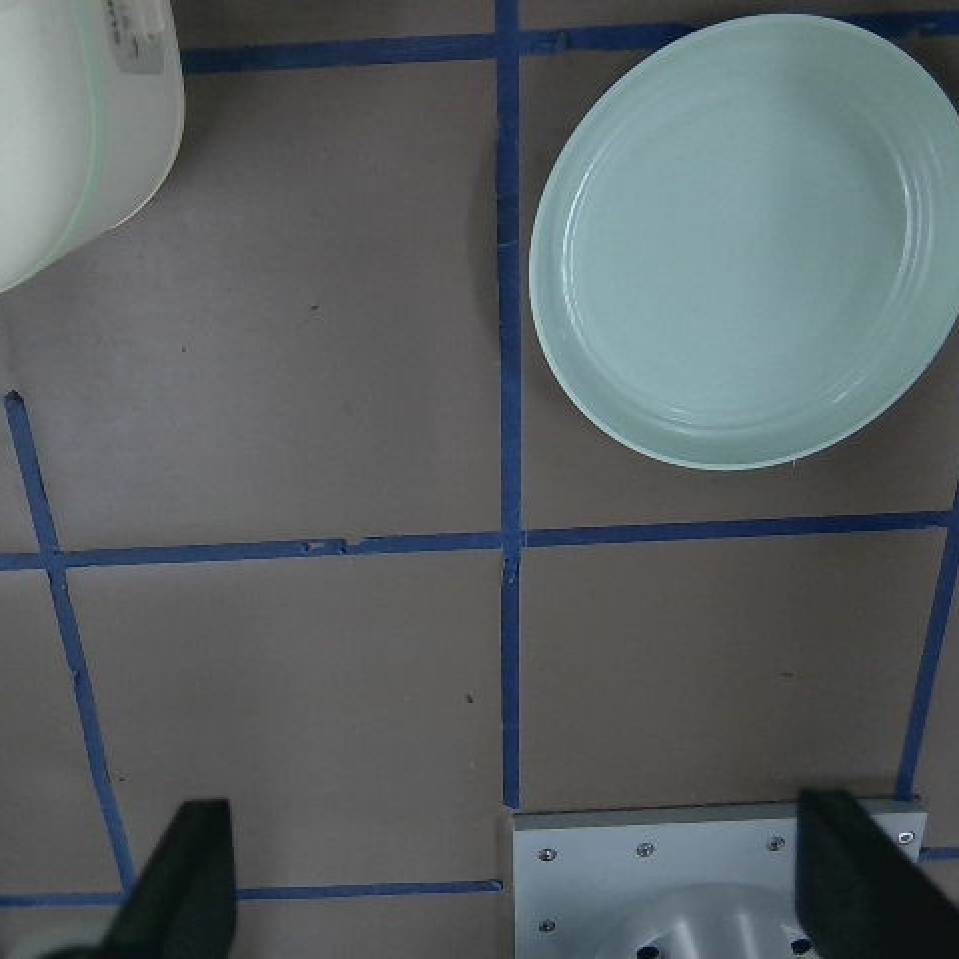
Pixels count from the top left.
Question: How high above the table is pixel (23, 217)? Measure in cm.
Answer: 17.5

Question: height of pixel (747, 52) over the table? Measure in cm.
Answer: 1.9

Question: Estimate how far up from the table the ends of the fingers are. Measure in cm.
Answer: 31.6

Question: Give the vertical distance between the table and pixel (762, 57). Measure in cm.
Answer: 1.8

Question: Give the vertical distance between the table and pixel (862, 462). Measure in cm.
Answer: 0.0

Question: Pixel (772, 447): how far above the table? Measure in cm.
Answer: 1.7

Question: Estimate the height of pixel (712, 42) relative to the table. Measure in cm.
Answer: 2.2

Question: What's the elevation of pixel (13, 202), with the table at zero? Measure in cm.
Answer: 17.8

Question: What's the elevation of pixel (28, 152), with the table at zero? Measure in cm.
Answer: 17.7

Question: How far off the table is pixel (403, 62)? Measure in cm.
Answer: 0.0

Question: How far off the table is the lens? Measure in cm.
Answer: 43.8

